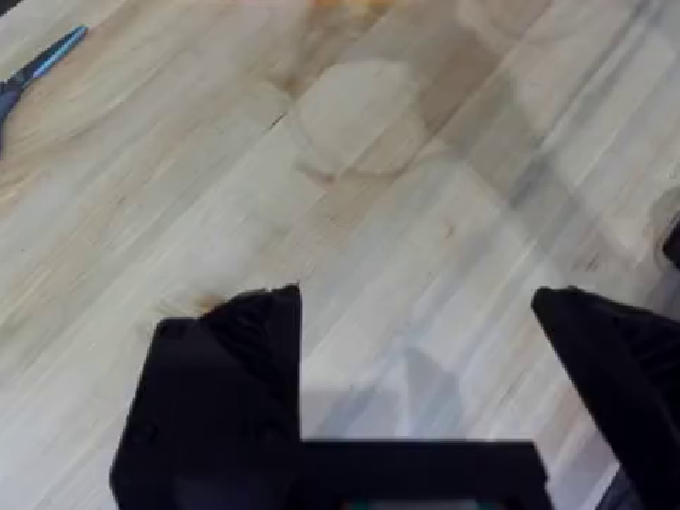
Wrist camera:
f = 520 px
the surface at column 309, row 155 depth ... 530 mm
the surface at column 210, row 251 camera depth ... 487 mm
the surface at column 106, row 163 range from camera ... 505 mm
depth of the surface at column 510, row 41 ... 600 mm
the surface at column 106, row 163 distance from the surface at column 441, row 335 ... 368 mm
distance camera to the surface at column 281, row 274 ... 488 mm
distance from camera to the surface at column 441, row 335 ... 486 mm
